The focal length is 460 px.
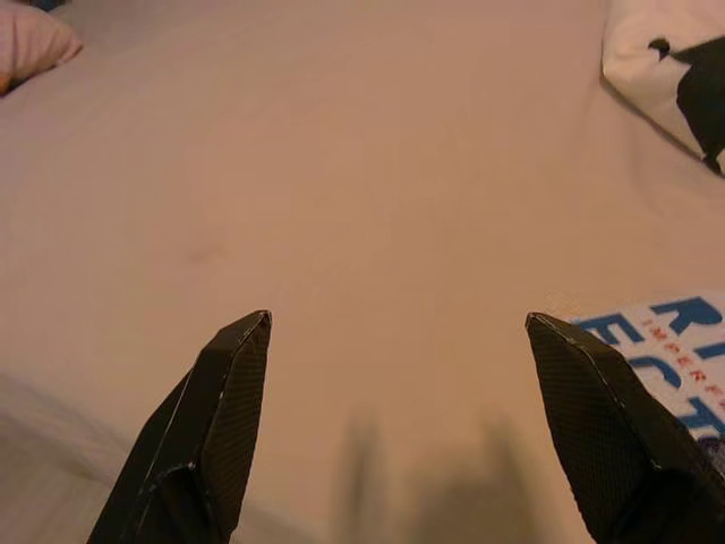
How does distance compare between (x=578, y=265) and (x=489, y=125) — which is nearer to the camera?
(x=578, y=265)

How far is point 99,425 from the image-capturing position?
0.822 feet

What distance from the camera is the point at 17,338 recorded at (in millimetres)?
290

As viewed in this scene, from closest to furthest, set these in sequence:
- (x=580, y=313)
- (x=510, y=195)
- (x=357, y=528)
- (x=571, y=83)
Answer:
(x=357, y=528) → (x=580, y=313) → (x=510, y=195) → (x=571, y=83)

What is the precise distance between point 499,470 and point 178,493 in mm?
181

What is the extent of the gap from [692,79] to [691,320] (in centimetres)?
19.0

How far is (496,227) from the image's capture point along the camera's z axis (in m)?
0.312

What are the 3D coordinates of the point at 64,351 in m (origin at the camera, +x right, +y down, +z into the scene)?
(-0.179, 0.050, 0.279)

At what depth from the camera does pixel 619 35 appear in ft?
1.359

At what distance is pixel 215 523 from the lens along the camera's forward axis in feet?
0.237

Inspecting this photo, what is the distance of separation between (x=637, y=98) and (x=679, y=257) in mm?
160

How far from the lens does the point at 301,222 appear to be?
0.328 meters

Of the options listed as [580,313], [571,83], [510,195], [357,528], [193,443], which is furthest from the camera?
[571,83]

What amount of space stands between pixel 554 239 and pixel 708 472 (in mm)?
255

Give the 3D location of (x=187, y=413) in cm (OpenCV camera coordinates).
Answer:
(-2.8, 2.3, 7.4)

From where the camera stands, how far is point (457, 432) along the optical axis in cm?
22.6

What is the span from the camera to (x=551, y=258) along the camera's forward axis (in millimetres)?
292

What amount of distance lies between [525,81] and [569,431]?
0.416 metres

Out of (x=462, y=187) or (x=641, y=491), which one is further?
(x=462, y=187)

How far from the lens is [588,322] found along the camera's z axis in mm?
259

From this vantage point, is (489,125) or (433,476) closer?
(433,476)

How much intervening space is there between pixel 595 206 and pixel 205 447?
320 millimetres

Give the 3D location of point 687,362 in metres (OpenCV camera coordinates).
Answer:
(0.165, 0.048, 0.236)
